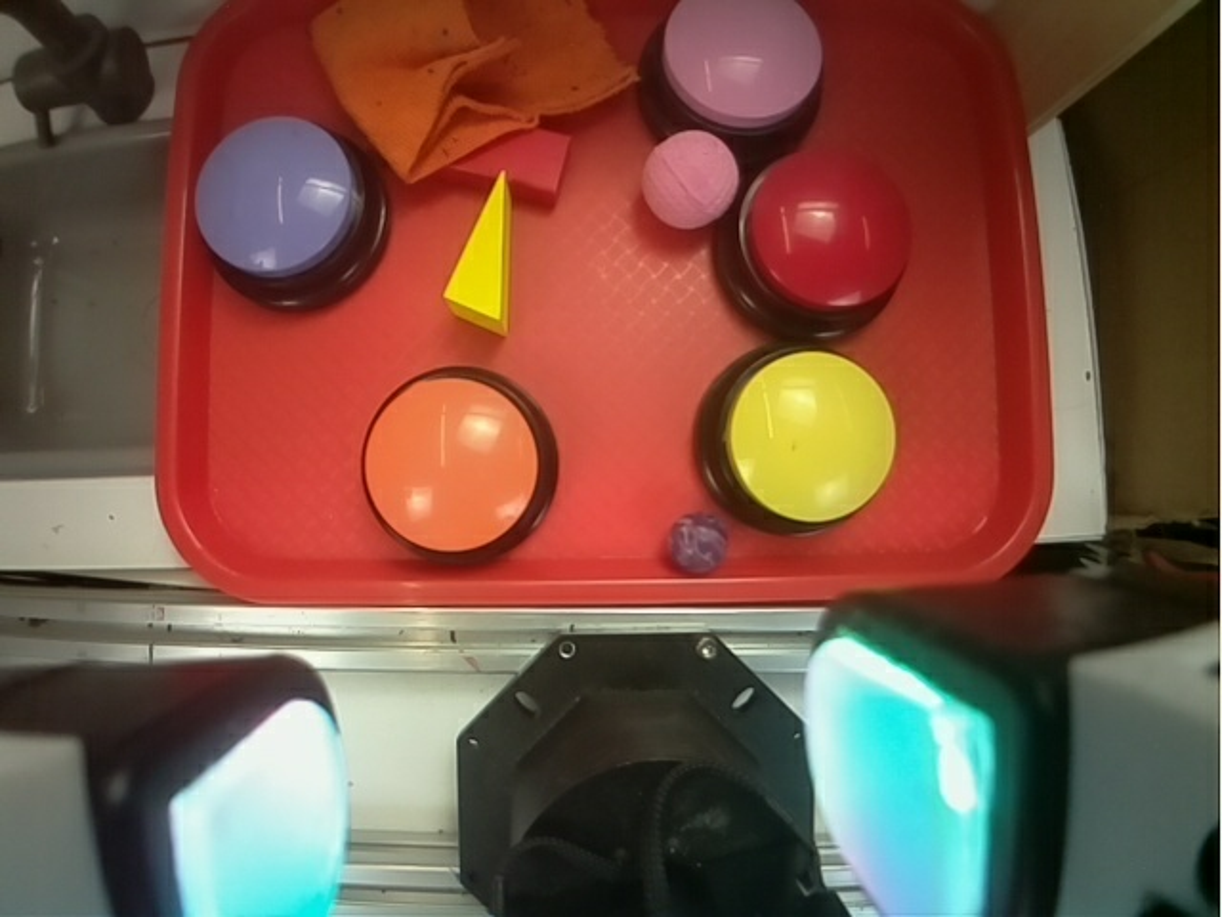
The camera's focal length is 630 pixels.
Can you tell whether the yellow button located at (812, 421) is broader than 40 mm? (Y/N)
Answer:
Y
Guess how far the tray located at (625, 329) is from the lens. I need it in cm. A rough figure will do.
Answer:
29 cm
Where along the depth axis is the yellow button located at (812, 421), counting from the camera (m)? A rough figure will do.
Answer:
0.27 m
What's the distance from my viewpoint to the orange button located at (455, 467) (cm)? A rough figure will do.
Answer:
26 cm
